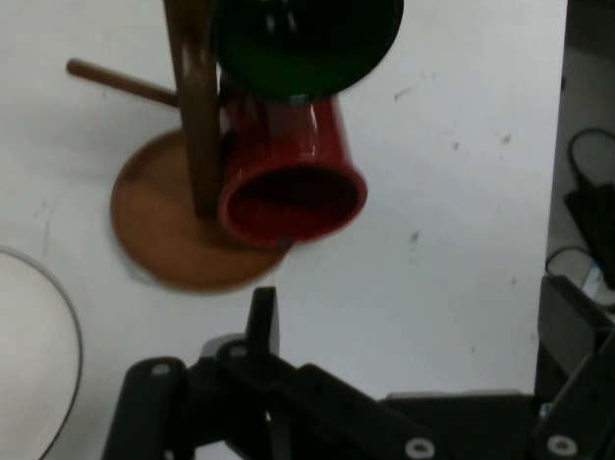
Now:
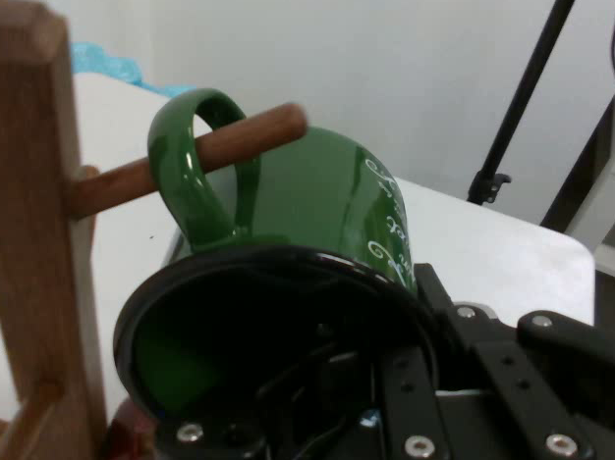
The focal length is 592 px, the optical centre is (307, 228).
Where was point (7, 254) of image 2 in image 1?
out of view
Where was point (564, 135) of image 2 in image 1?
out of view
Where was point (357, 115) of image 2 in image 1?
out of view
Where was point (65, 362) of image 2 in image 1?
[200, 20]
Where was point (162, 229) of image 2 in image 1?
out of view
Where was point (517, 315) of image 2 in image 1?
[500, 16]
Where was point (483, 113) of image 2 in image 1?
out of view
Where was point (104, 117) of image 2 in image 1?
out of view
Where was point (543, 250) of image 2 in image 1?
out of view
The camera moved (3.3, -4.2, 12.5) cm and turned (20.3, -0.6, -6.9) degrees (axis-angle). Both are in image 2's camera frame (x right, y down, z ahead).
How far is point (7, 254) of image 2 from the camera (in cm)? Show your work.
Match in image 1: out of view, so can't triangulate
Depth by eye ≈ 15.9 cm
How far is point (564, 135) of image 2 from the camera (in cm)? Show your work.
Match in image 1: out of view, so can't triangulate
Depth by eye ≈ 100.3 cm
